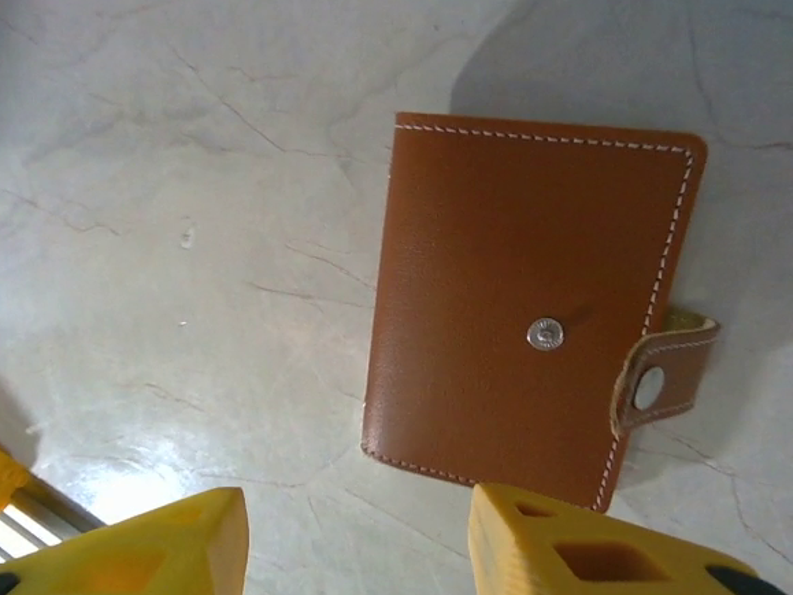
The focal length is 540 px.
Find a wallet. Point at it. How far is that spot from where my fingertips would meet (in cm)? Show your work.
Where the fingertips would meet: at (357, 516), depth ≈ 9.3 cm
Wallet: at (529, 337), depth ≈ 14.2 cm
Forward = object depth - fingertip depth = 14.2 - 9.3 = 4.9 cm
Right of the fingertips ≈ 4.6 cm
Down from the fingertips ≈ -2.9 cm
Straight-line distance = √(forward² + right² + down²) = √(4.9² + 4.6² + (-2.9)²) = 7.3 cm
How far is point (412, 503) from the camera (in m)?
0.191
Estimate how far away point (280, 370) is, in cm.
20.2
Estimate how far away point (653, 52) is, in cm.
12.9
